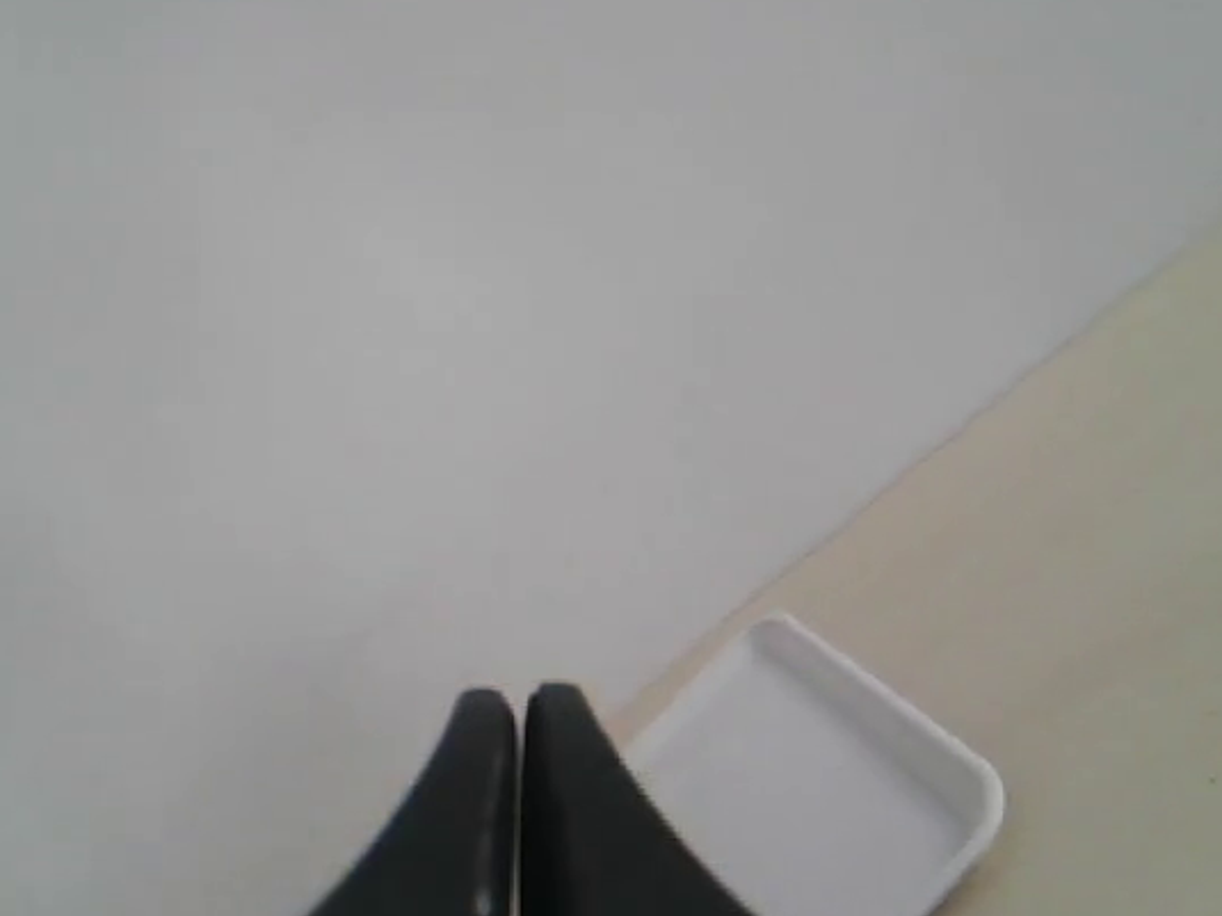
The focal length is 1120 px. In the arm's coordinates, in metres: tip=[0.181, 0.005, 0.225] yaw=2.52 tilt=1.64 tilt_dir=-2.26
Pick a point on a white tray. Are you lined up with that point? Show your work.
White tray: pixel (839, 812)
Spot straight below the gripper: below the picture
Error right in the picture ≈ -0.049 m
Error up in the picture ≈ 0.331 m
Picture right, in the arm's axes = (cos(yaw), sin(yaw)) = (cos(2.52), sin(2.52)) = (-0.813, 0.582)
Picture up, in the arm's axes = (-sin(yaw), cos(yaw)) = (-0.582, -0.813)
Move = error right · picture right + error up · picture up = -0.049 · (-0.813, 0.582) + 0.331 · (-0.582, -0.813) = (-0.153, -0.298) m
New position = tip + move = (0.181, 0.005) + (-0.153, -0.298) = (0.028, -0.293) m
Distance to move = √((-0.153)² + (-0.298)²) = 0.335 m
Lined up (within 0.02 m)? 0.335 ≥ 0.02, so no
